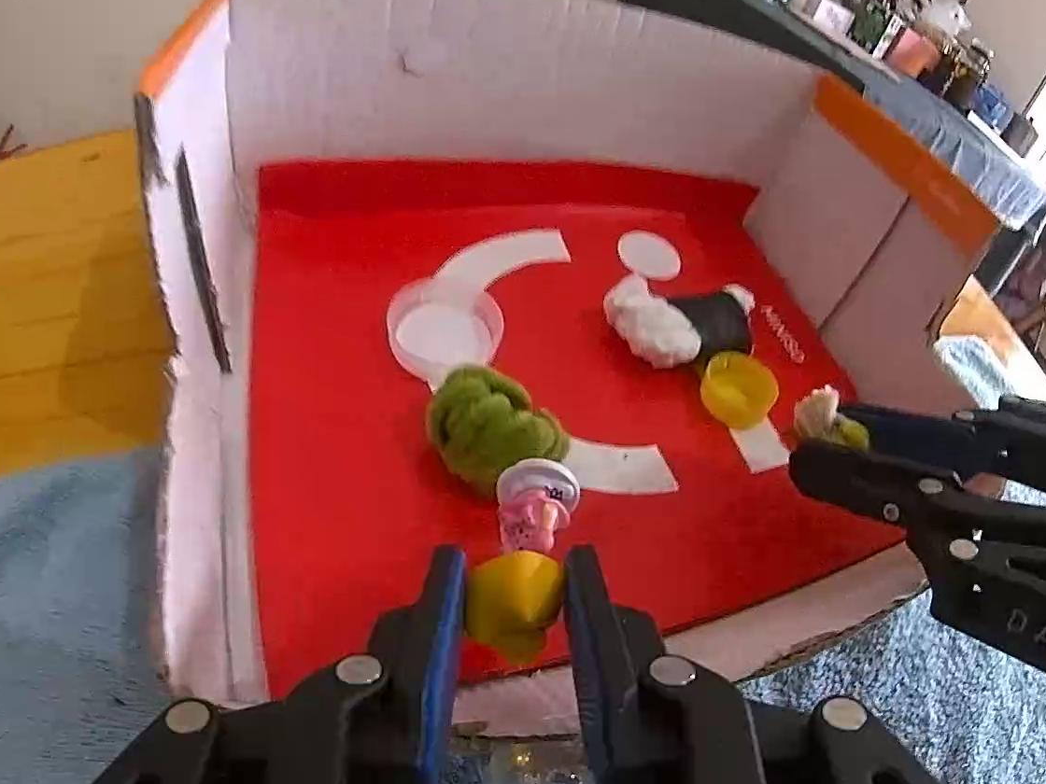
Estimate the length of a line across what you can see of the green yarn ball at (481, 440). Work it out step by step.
Physical span ≈ 3.2 cm
Endpoints: (452, 471), (527, 393)
Apparent span = √((527 - 452)² + (471 - 393)²) = 108 px
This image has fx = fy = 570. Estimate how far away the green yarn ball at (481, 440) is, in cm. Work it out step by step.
Distance = focal length × physical span / apparent span = 570 × 3.2 / 108 = 16.9 cm
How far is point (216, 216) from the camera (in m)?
0.16
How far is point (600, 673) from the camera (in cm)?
7.7
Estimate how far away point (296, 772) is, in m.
0.06
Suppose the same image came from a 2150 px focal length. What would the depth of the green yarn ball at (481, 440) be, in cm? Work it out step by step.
Distance = focal length × physical span / apparent span = 2150 × 3.2 / 108 = 63.7 cm
